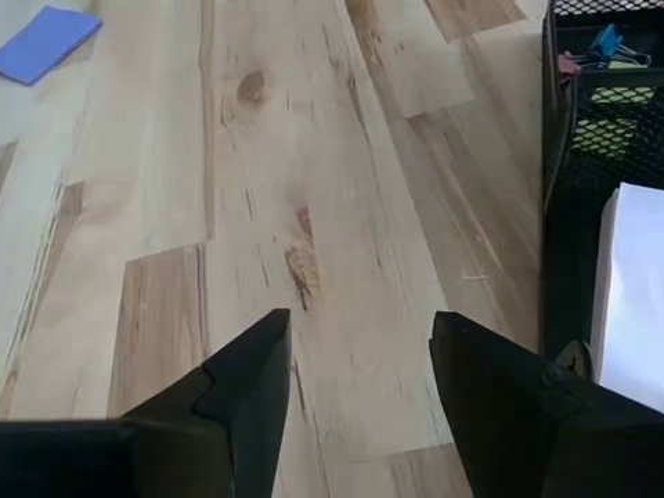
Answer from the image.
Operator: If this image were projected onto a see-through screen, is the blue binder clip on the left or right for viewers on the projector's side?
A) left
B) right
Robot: B
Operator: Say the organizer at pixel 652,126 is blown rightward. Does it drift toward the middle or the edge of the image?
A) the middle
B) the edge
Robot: B
